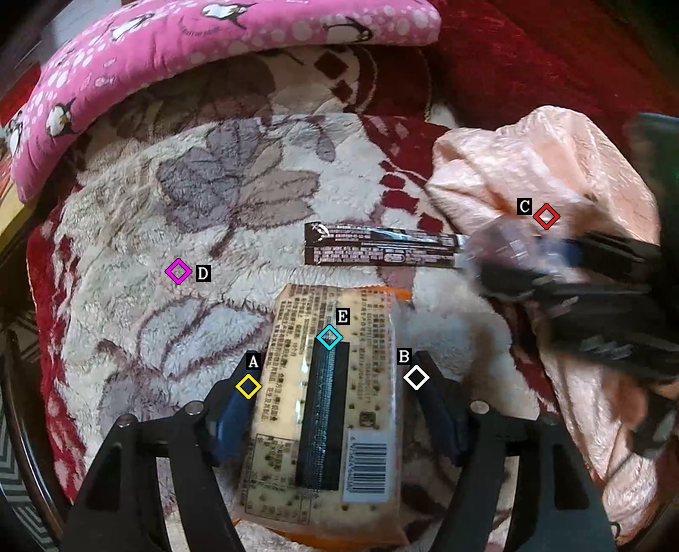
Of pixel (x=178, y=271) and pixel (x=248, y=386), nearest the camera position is pixel (x=248, y=386).
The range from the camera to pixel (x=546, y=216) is 13 cm.
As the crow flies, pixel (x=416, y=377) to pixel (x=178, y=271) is 14 cm.
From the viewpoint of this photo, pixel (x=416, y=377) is 10 cm away.
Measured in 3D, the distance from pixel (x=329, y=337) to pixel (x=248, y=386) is 4 cm.
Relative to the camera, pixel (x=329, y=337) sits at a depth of 10 cm.
